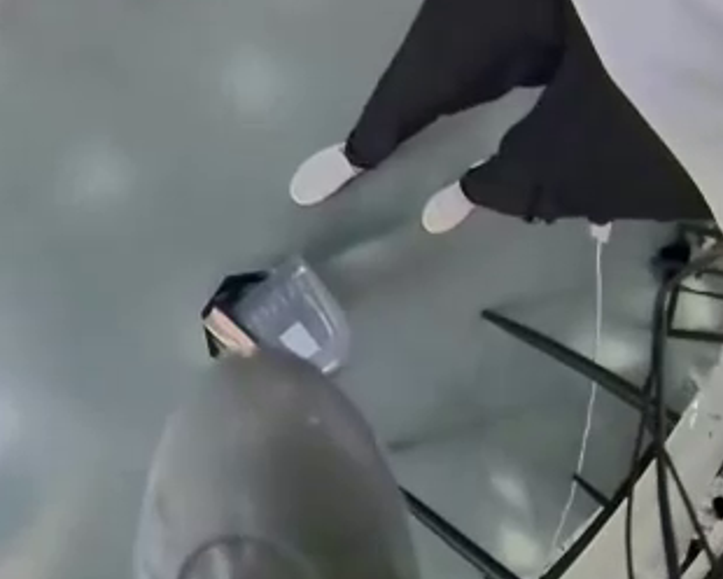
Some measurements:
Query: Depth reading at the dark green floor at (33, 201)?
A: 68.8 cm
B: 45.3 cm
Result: A
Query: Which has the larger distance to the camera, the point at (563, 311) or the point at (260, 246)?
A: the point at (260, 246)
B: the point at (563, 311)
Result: B
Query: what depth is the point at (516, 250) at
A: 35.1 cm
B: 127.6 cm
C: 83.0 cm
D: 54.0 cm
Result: B
